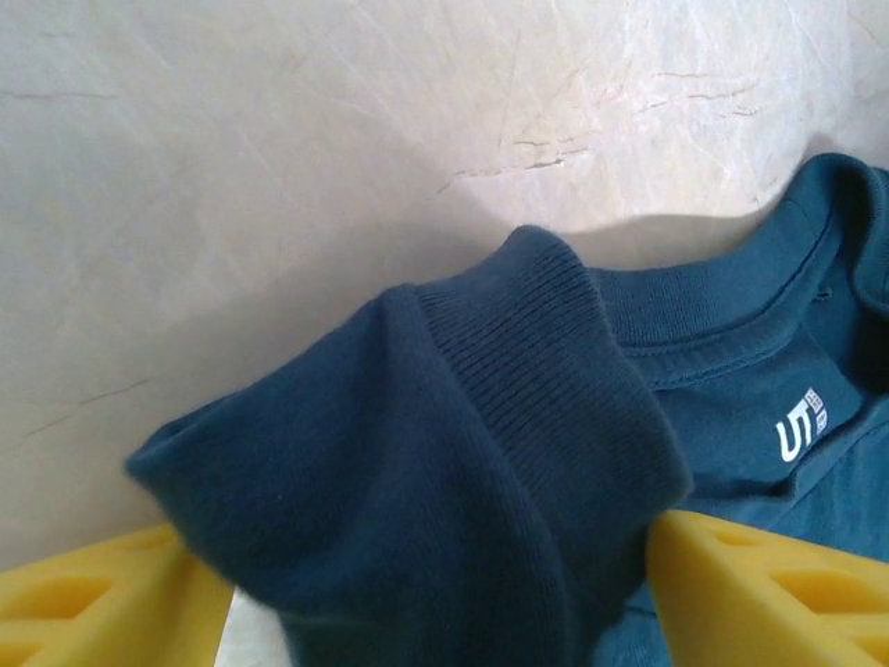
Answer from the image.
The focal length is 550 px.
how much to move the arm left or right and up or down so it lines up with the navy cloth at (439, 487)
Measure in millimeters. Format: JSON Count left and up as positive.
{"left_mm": 0, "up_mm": 22}
